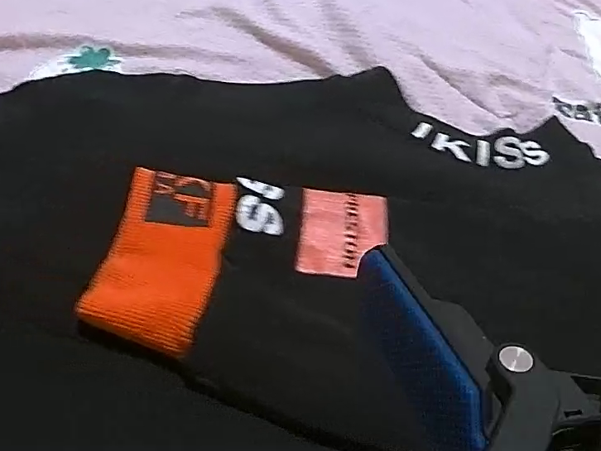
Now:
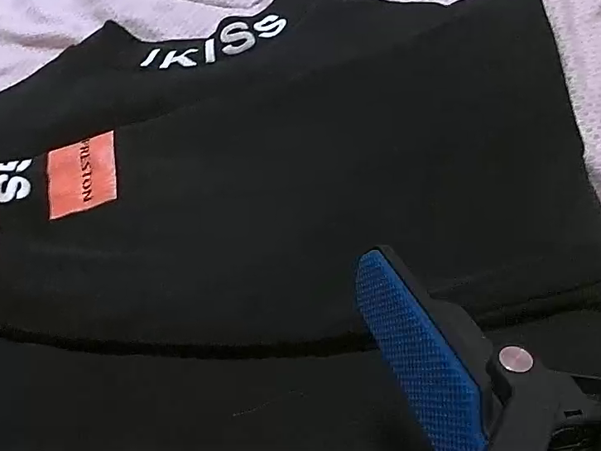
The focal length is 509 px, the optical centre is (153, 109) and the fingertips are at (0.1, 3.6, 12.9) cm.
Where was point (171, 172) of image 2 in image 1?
[427, 267]
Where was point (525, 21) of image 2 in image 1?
out of view
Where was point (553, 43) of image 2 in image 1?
out of view
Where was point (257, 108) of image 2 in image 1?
[524, 237]
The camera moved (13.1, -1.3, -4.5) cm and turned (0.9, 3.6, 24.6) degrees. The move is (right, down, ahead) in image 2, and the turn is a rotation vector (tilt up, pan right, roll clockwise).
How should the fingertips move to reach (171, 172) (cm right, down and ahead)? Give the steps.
Same point in image 1: (427, 267)
Lens distortion: too large to triangulate
Estimated depth ≈ 24.5 cm
Right of the camera = (x - centre x) · depth / focal length = (171 - 153) · 24.5 / 509 = 0.9 cm
Down from the camera = (y - centre y) · depth / focal length = (172 - 109) · 24.5 / 509 = 3.0 cm
From the fingertips = (right, down, depth) - fingertips = (0.9, 3.0, 24.5) - (0.1, 3.6, 12.9) = (0.8, -0.6, 11.6) cm
If I closed now, would that point be between the fingertips? no
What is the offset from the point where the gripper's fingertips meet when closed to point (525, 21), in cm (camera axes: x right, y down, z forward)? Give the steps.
Same point in image 1: out of view, so can't triangulate
Estimated depth ≈ 20.6 cm
Right of the camera ≈ 19.0 cm
Down from the camera ≈ -4.5 cm
From the fingertips = (right, down, depth) - fingertips = (19.0, -4.5, 20.6) - (0.1, 3.6, 12.9) = (18.9, -8.1, 7.7) cm
If I closed now, would that point be between the fingertips? no
